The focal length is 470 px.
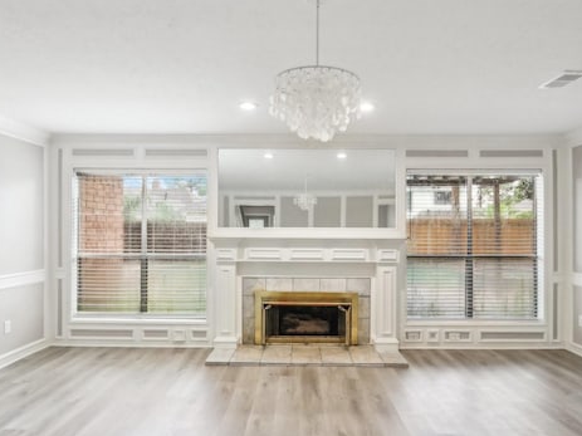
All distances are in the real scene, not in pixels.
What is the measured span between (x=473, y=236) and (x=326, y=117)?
3716 mm

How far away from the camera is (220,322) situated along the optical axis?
17.5 feet

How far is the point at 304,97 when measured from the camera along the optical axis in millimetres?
2332

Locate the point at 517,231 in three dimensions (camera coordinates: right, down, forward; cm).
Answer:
(266, 16, 541)

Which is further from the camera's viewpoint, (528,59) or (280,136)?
(280,136)

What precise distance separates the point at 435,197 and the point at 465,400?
2.43 m

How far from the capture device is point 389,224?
5352 mm

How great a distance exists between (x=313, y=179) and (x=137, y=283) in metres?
2.41

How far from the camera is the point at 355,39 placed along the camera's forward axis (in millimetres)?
2655

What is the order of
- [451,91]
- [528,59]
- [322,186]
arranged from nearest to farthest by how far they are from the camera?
[528,59] → [451,91] → [322,186]

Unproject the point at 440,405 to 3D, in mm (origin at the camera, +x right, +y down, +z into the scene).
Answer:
(1170, 1462, 3628)

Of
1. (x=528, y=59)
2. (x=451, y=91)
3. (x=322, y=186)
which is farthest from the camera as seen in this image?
(x=322, y=186)

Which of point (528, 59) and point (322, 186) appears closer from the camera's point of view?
point (528, 59)

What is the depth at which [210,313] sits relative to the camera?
17.9 feet

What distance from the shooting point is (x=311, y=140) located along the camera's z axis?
213 inches

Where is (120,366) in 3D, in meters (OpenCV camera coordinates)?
(-1.69, 1.47, 4.71)

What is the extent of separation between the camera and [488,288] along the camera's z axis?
543cm

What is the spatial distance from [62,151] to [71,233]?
0.95m

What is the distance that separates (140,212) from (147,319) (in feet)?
4.11

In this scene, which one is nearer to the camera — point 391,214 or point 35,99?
point 35,99

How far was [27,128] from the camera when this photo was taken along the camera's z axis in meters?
5.04

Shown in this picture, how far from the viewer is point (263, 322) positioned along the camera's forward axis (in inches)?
211

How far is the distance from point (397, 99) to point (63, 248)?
13.4 ft
